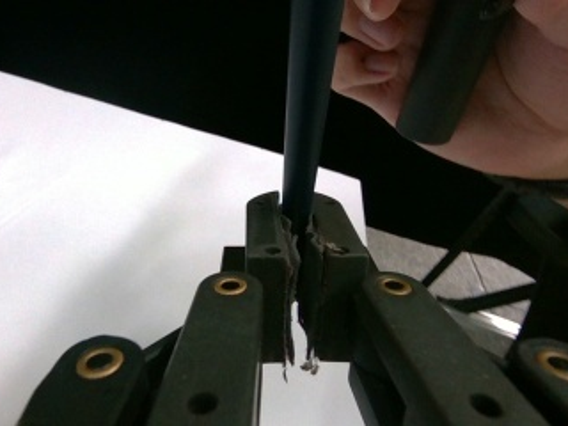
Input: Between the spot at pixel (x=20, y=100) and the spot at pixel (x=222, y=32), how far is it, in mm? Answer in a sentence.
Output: The spot at pixel (x=20, y=100) lies at a distance from the spot at pixel (x=222, y=32) of about 487mm.
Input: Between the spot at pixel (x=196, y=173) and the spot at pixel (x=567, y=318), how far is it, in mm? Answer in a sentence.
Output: The spot at pixel (x=196, y=173) lies at a distance from the spot at pixel (x=567, y=318) of about 365mm.
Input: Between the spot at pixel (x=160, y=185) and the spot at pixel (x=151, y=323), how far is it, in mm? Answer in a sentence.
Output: The spot at pixel (x=160, y=185) lies at a distance from the spot at pixel (x=151, y=323) of about 160mm.
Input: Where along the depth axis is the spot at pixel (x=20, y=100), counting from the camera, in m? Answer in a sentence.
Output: From the viewpoint of this photo, the spot at pixel (x=20, y=100) is 0.411m away.
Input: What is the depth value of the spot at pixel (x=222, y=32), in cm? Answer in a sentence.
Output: The camera is separated from the spot at pixel (x=222, y=32) by 79.5cm.
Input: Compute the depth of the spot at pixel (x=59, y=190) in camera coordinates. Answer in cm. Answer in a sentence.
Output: In this image, the depth of the spot at pixel (x=59, y=190) is roughly 30.3cm.
